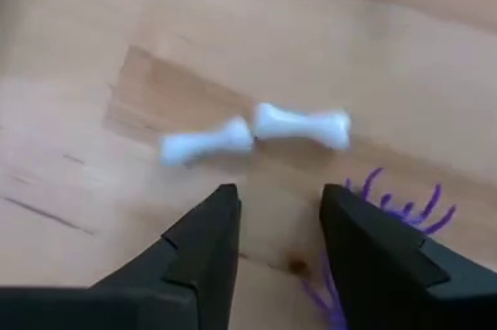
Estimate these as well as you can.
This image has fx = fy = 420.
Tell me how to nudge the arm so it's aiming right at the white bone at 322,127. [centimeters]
Right 0.8 centimetres; up 2.1 centimetres
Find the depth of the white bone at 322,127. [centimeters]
Around 10.5 centimetres
